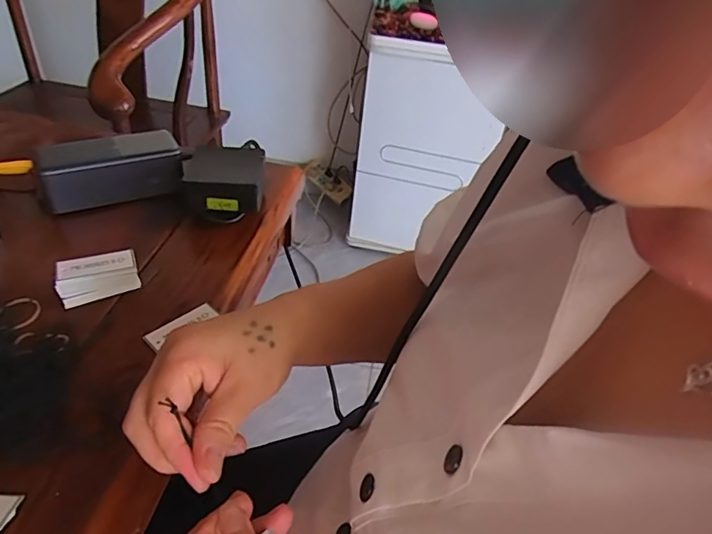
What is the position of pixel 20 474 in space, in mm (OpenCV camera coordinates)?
(-193, 119, 285)

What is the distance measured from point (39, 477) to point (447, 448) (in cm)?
23.6

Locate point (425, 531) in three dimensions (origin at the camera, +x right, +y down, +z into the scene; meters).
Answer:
(0.028, 0.108, 0.206)

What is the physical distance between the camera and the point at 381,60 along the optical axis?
129.4 centimetres

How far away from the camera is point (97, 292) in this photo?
39.6 centimetres

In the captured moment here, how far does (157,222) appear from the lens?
0.479m

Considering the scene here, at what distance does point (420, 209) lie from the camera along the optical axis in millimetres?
1535

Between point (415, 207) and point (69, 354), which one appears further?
point (415, 207)

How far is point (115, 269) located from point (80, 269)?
0.025 m

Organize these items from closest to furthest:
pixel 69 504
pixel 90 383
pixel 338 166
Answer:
pixel 69 504
pixel 90 383
pixel 338 166

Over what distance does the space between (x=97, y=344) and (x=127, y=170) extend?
0.199 m

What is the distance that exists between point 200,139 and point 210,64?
20.7 cm

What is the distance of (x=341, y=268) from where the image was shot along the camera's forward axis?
166.5cm

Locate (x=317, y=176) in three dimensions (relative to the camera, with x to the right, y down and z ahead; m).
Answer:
(-0.142, -0.328, 1.815)

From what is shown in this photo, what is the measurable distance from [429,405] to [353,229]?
1429mm

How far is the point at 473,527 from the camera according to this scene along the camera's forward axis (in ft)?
0.626

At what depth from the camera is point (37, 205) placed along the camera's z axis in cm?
48.6

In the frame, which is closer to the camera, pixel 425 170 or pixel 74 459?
pixel 74 459

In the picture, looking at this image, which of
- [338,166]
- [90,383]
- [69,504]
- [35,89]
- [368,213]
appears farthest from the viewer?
[338,166]

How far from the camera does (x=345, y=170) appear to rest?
1821 millimetres

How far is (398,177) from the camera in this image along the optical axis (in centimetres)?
149.6

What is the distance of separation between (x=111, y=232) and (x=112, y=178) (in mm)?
65

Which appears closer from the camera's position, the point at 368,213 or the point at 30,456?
the point at 30,456
